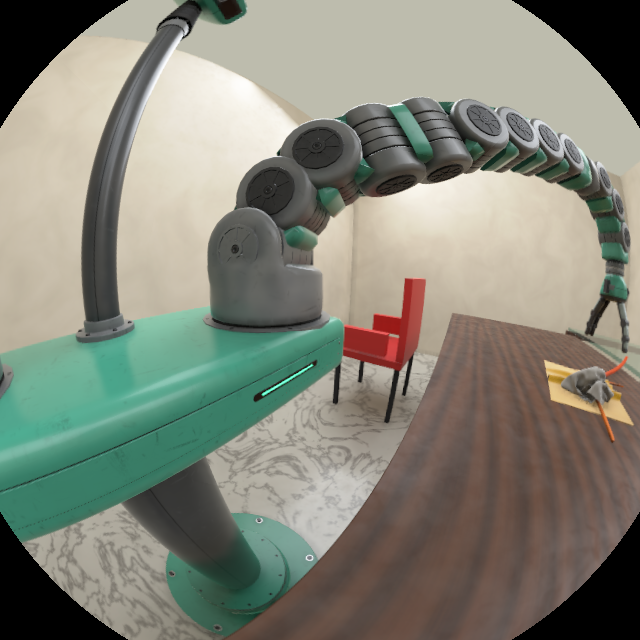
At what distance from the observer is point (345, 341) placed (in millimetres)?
1333

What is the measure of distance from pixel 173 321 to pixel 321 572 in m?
0.328

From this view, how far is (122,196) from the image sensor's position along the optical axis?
0.750 meters

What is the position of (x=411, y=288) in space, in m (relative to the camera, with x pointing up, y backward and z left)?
(0.162, -1.086, -0.471)

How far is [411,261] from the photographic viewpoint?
2432mm

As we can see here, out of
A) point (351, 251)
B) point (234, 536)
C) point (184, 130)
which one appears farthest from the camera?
point (351, 251)

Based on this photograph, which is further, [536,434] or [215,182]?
[215,182]

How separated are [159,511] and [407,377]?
5.551 feet

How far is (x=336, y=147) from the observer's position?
0.196 meters

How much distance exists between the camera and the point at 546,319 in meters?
1.558

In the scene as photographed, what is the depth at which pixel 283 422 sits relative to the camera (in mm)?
1303

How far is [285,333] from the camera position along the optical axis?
0.237 metres

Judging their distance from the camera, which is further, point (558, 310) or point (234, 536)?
point (558, 310)

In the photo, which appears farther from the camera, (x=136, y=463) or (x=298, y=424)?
(x=298, y=424)

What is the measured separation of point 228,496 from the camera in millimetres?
717

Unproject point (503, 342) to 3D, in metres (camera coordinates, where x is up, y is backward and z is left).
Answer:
(-0.088, -0.668, -0.714)

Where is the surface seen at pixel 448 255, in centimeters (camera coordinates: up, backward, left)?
(72.1, -216.1, -143.6)

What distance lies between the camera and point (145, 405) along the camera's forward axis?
0.100 meters

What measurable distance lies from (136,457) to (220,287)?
199 mm

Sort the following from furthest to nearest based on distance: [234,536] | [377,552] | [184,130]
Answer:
[184,130]
[234,536]
[377,552]

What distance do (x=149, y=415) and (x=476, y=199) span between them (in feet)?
9.431

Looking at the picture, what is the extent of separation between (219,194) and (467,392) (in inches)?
65.38

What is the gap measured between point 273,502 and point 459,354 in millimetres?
926
